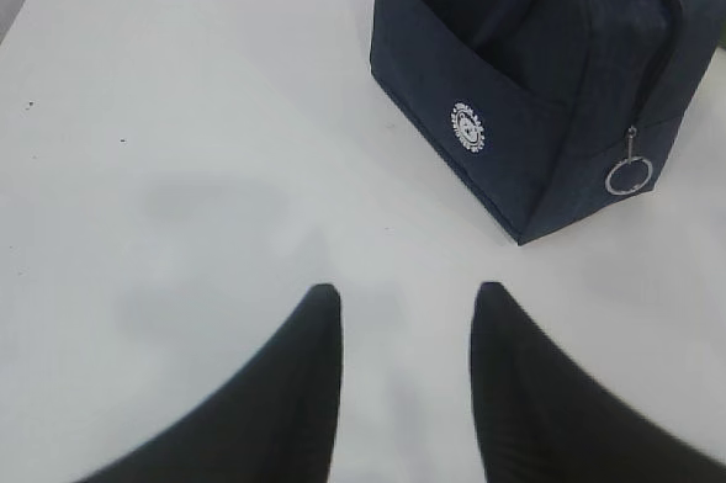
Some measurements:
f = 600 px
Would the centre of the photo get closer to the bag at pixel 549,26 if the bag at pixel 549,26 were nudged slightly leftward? yes
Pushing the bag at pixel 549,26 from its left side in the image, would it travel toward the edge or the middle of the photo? the edge
